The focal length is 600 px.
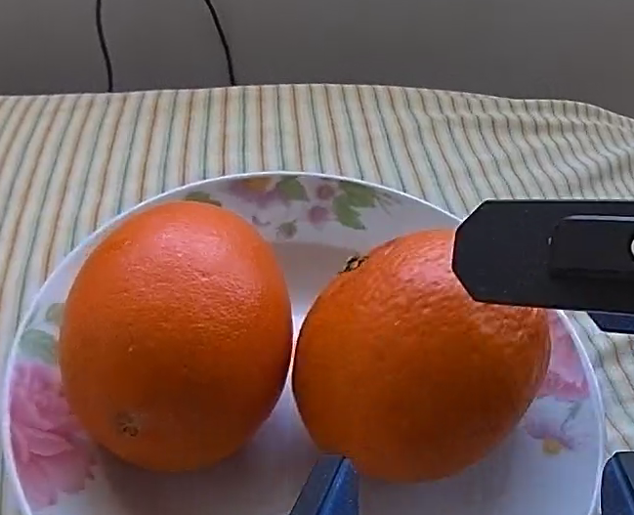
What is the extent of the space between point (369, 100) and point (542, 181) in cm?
10.9

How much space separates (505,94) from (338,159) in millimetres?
303

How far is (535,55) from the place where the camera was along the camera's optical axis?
1.651 ft

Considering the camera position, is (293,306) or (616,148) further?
(616,148)

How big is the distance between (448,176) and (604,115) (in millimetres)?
149

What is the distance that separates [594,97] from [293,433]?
19.75 inches

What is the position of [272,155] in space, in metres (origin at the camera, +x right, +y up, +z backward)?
(-0.023, 0.049, -0.292)

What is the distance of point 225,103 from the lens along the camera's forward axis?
1.051 ft

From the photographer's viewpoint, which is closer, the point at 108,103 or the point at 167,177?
the point at 167,177

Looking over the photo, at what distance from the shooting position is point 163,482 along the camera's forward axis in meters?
0.159

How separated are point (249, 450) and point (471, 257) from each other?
0.100 meters

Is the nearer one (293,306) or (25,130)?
(293,306)

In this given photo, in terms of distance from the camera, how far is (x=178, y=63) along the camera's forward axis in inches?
18.53

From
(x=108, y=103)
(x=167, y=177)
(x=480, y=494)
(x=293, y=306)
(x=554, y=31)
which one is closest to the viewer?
(x=480, y=494)

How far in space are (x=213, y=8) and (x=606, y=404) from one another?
1.310 ft

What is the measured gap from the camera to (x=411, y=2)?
0.460 metres

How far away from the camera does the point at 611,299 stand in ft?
0.294

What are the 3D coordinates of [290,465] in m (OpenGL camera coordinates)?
(-0.010, -0.061, -0.173)

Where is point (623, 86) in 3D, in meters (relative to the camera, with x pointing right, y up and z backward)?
(0.296, 0.180, -0.532)

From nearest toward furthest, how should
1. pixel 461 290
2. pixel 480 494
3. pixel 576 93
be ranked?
1. pixel 461 290
2. pixel 480 494
3. pixel 576 93

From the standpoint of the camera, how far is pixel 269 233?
227mm

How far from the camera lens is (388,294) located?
138 millimetres

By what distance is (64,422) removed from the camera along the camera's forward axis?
0.157m
